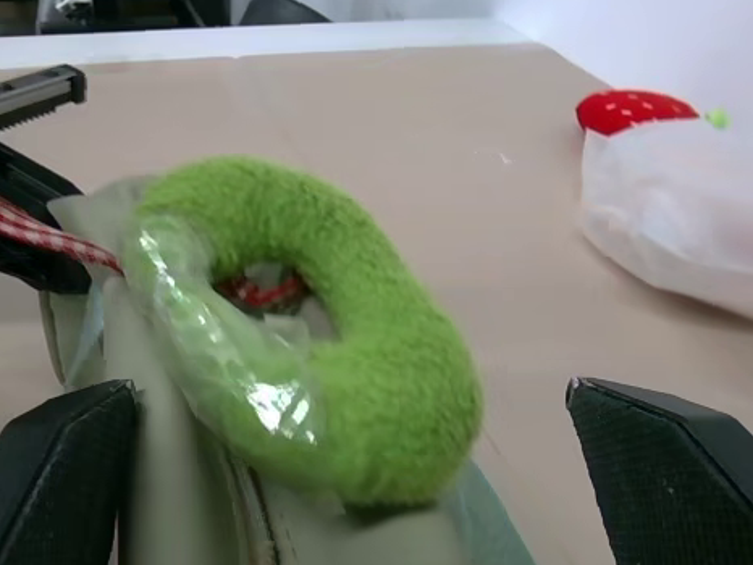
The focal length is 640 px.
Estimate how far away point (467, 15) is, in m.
0.89
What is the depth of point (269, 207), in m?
0.11
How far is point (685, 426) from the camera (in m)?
0.07
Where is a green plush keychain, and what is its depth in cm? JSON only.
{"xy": [367, 415], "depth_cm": 9.1}
